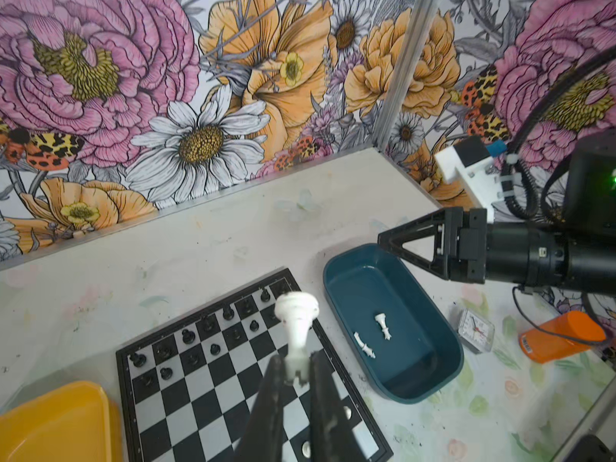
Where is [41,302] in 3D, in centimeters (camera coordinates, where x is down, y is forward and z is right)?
(12.4, 46.8, -50.0)

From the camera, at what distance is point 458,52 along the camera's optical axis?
610mm

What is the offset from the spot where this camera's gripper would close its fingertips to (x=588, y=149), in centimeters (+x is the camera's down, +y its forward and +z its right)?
(-10.4, 10.2, 21.1)

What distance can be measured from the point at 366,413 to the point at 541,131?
0.600 metres

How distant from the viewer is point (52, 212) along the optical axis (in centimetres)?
50.9

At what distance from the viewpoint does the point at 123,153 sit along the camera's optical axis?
19.79 inches

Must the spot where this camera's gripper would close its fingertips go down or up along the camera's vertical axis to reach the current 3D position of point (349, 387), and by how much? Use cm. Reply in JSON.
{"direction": "down", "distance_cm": 18.5}

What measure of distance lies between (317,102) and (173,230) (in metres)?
0.466

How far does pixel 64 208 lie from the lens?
0.517 m

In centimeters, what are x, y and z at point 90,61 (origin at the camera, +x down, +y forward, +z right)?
(-25.0, 38.6, -34.3)

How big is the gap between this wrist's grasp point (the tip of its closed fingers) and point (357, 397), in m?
0.383

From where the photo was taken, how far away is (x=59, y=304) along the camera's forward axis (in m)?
0.470

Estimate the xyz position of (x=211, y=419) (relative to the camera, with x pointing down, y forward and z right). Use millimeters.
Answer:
(256, 381, -141)

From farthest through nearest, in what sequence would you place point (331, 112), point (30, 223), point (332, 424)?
point (331, 112) → point (30, 223) → point (332, 424)

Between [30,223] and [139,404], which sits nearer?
[139,404]

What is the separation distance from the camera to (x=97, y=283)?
1.640ft

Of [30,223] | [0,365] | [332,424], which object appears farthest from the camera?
[30,223]

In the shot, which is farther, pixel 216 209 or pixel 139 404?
pixel 216 209

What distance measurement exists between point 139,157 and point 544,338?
2.710 feet

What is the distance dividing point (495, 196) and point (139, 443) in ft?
1.755

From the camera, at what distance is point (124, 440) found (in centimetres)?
35.6

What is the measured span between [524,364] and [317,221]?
0.472 m

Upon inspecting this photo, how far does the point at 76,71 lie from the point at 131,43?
3.71 inches

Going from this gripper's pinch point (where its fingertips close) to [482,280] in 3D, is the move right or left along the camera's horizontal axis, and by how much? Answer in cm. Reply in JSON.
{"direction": "right", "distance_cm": 16.0}

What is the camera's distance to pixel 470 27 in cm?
57.2

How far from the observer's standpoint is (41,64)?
0.361 metres

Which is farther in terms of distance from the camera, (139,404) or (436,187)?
(436,187)
